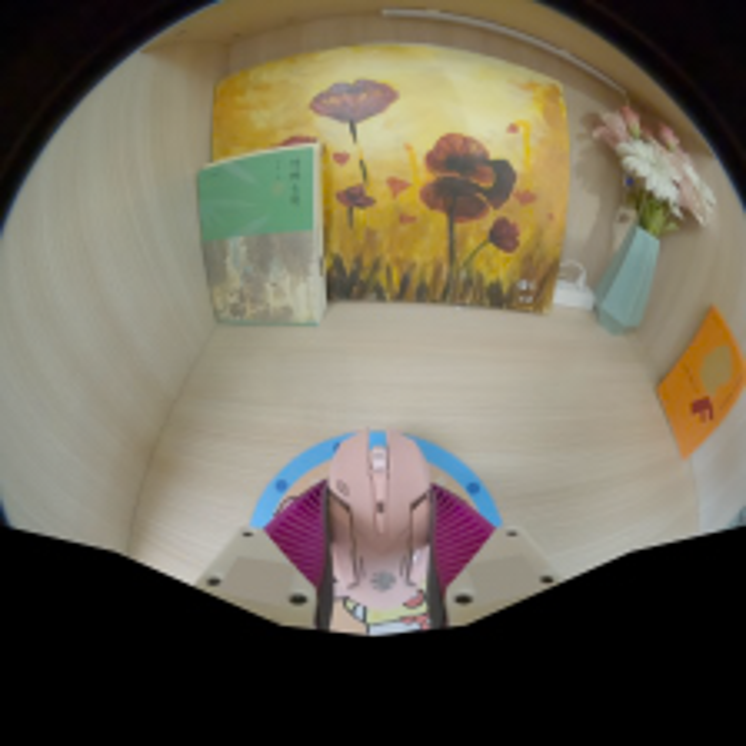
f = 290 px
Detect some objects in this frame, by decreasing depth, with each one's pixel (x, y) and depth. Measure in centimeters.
- white power strip: [577, 294]; 40.4 cm
- green book: [261, 214]; 30.0 cm
- blue round mat: [318, 454]; 26.1 cm

